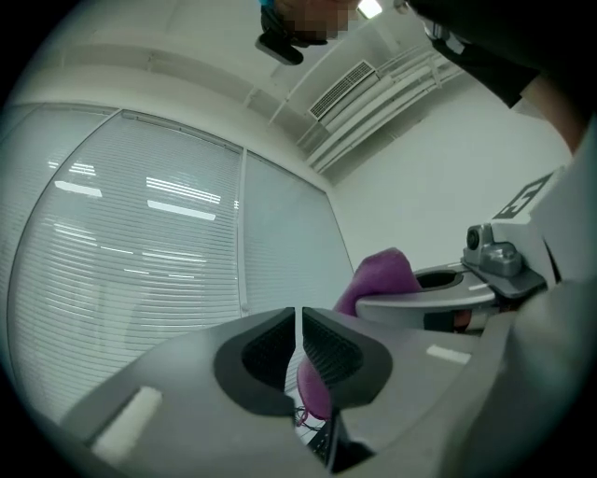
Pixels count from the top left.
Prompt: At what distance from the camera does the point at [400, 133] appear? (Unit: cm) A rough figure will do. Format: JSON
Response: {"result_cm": 122}

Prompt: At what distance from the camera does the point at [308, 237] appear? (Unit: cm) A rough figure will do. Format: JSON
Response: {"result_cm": 110}

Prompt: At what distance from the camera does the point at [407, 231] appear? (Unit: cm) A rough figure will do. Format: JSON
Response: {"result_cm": 108}

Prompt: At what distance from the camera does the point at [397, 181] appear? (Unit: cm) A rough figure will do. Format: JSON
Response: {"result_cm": 122}

